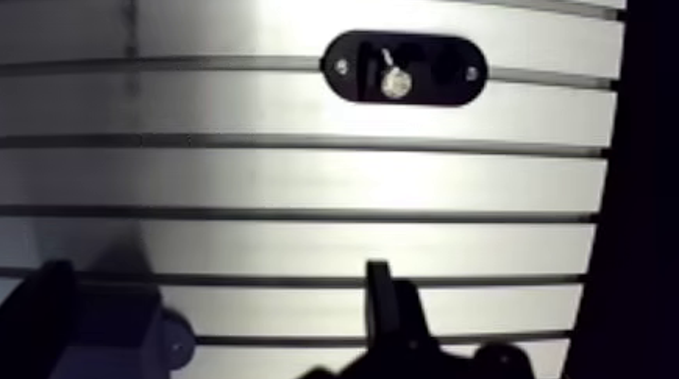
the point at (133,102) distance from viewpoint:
367 mm.
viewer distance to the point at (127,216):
393 mm.
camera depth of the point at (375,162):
392 mm.
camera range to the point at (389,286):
150 mm.
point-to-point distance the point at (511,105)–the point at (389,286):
271 mm.
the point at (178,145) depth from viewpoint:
381 mm.
